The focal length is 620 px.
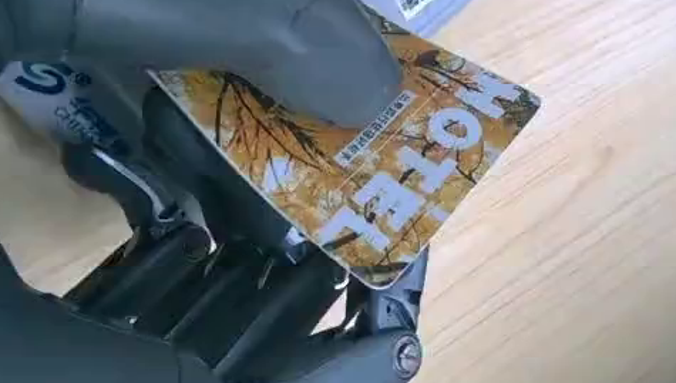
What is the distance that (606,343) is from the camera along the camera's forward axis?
31.2cm

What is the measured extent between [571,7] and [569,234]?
0.10 m

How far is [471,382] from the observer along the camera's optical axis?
26.9 cm

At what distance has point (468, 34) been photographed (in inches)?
8.18

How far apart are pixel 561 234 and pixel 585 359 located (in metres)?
0.09

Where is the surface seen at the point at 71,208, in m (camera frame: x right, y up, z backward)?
(-0.074, -0.005, -0.175)

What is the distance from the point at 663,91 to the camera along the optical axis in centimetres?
26.6

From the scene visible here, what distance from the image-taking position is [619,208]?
279 millimetres

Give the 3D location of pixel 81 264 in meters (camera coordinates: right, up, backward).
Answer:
(-0.074, -0.021, -0.181)

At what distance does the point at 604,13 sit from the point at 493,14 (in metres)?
0.06

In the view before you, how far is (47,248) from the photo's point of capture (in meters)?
0.18

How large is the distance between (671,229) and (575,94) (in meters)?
0.12

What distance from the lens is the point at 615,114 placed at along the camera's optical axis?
0.26 metres

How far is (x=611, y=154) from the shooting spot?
263 millimetres

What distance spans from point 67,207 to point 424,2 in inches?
4.66

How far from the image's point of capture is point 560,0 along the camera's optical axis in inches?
8.71

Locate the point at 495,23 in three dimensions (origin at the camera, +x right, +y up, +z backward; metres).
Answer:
(0.054, 0.058, -0.211)
